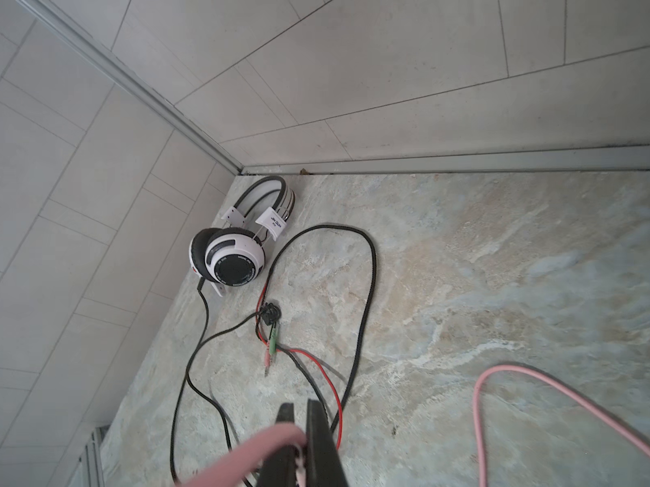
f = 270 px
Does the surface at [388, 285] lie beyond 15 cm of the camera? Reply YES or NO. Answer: YES.
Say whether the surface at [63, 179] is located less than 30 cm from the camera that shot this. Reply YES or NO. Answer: NO.
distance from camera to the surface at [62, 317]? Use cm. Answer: 54.9
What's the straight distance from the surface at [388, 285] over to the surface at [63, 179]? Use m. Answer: 0.669
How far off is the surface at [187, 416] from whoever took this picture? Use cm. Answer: 43.7
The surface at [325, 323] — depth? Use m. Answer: 0.358
